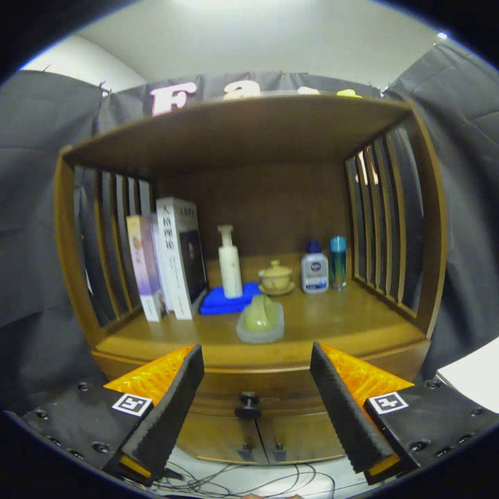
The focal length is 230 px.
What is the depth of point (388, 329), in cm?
29.6
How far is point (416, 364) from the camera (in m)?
0.240
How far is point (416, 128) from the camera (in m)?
0.206
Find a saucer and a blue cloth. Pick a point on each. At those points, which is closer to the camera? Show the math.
Saucer: pixel (284, 292), depth: about 50.6 cm
Blue cloth: pixel (216, 305), depth: about 43.7 cm
Comparison: 43.7 < 50.6
Closer: blue cloth
